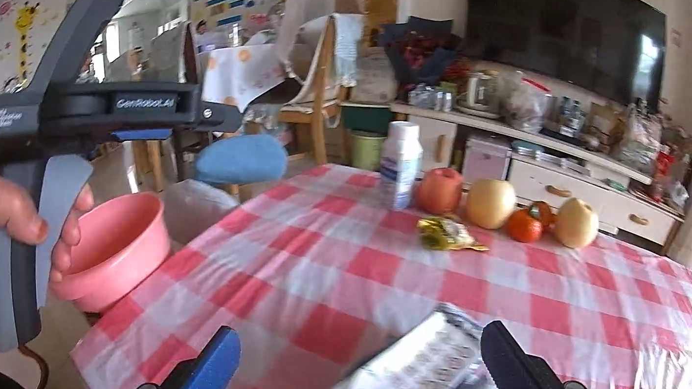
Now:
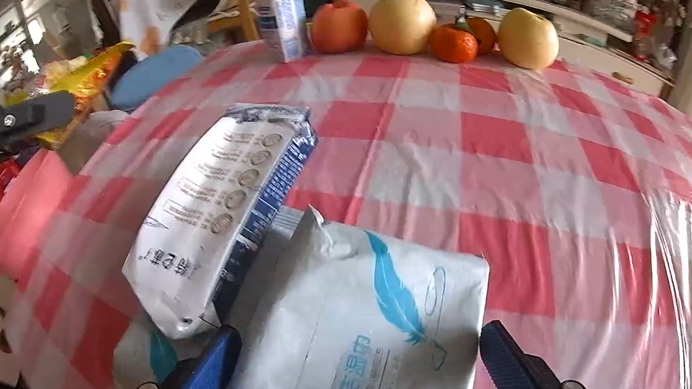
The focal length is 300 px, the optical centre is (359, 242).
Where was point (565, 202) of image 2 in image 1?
[586, 361]
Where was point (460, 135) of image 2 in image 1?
[529, 312]
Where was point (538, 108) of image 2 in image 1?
[577, 288]
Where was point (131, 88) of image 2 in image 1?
[216, 161]
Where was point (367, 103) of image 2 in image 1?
[470, 278]
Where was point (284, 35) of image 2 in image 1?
[400, 189]
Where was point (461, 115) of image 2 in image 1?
[530, 295]
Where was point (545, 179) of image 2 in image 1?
[577, 346]
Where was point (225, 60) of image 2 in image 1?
[332, 182]
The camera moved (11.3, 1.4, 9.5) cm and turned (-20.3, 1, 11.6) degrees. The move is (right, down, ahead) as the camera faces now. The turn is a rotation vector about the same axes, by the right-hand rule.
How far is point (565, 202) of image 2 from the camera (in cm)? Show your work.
In image 1: (586, 361)
Lens distortion: too large to triangulate
Depth ≈ 15.9 cm
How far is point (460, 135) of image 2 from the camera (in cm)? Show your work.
In image 1: (529, 312)
Lens distortion: too large to triangulate
Depth ≈ 20.3 cm
